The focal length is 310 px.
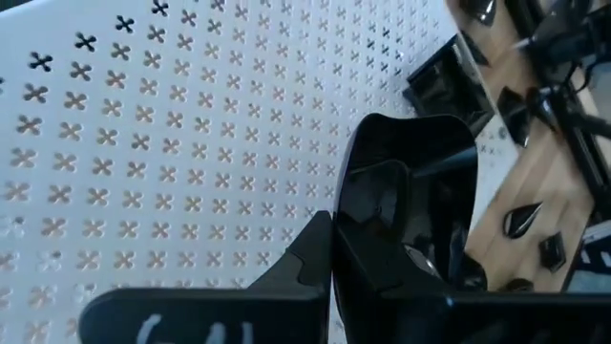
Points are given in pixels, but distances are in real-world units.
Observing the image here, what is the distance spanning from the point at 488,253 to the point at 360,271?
525 mm

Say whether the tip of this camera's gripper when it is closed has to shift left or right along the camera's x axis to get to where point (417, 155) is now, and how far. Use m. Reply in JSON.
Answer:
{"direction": "right", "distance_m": 0.037}

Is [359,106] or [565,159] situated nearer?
[359,106]

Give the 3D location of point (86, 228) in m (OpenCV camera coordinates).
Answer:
(-0.081, 0.020, 0.113)

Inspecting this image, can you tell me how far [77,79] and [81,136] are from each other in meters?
0.021

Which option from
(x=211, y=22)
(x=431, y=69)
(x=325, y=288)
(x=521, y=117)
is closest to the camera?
(x=325, y=288)

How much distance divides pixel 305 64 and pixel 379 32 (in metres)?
0.062

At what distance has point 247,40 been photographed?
0.147 meters

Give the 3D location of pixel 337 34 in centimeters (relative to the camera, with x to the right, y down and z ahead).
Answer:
(1.7, -7.9, 17.4)

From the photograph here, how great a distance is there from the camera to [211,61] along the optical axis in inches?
5.43

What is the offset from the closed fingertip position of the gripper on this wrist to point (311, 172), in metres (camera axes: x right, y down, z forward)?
(-0.008, -0.020, 0.051)

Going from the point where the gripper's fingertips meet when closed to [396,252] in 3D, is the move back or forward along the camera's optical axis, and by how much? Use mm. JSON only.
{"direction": "back", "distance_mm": 35}

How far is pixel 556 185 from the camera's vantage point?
2.072 ft

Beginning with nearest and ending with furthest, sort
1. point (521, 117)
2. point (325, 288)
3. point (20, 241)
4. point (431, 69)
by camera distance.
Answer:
point (325, 288) → point (20, 241) → point (431, 69) → point (521, 117)

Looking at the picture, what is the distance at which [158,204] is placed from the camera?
0.125 metres

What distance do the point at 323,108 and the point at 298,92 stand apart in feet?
0.054

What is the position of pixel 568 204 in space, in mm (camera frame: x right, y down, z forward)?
(560, 63, 655)

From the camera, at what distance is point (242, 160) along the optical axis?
5.64 inches

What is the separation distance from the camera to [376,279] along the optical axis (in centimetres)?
6.3

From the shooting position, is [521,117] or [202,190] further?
[521,117]

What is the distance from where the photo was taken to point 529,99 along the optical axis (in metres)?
0.591

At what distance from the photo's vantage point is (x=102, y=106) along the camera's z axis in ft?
0.383

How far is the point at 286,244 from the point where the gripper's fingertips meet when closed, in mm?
50

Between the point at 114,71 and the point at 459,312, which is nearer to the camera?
the point at 459,312

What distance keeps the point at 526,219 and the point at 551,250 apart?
11.8cm

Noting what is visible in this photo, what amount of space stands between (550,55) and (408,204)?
664mm

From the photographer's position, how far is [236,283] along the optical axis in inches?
5.47
